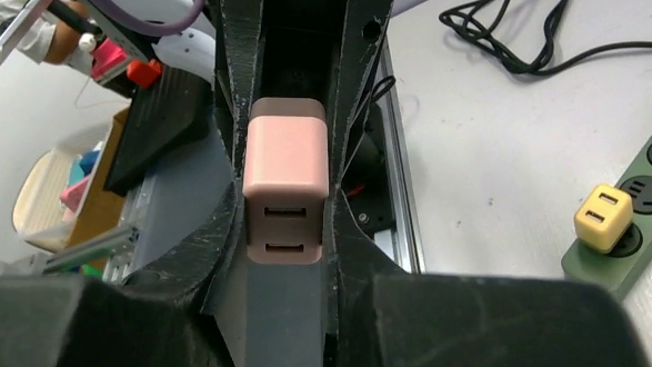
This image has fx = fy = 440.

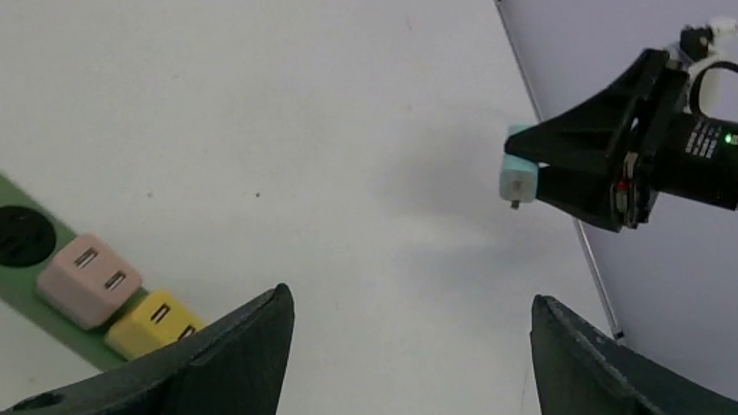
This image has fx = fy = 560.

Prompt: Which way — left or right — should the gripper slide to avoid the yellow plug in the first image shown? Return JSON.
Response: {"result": "left"}

